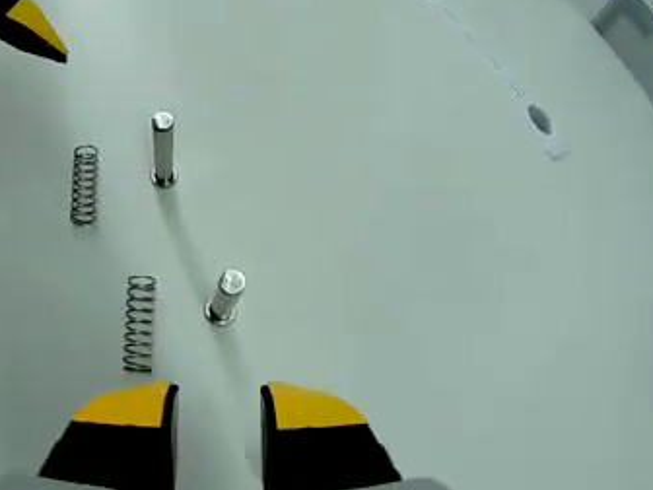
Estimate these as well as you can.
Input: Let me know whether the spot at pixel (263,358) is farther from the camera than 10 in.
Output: no
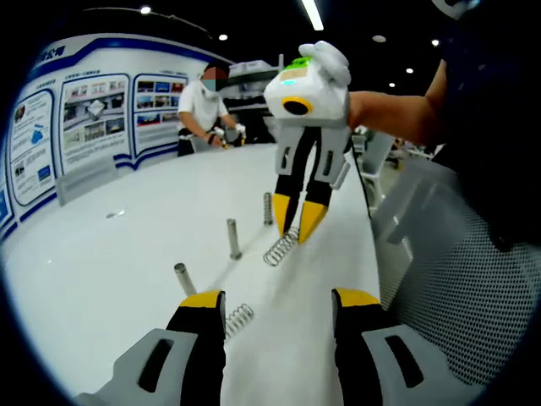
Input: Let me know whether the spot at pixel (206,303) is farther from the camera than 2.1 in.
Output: yes
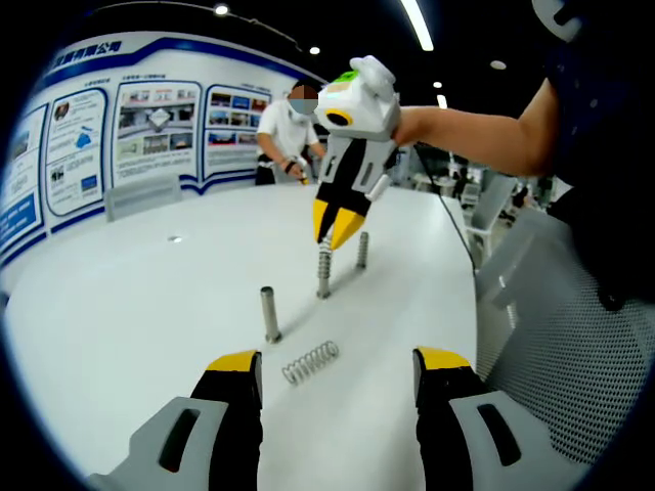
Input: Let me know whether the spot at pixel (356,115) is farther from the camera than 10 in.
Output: no
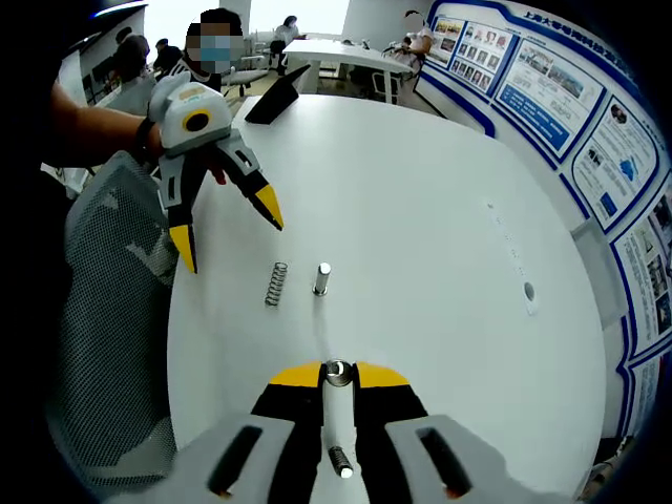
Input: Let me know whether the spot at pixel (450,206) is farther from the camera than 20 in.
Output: no
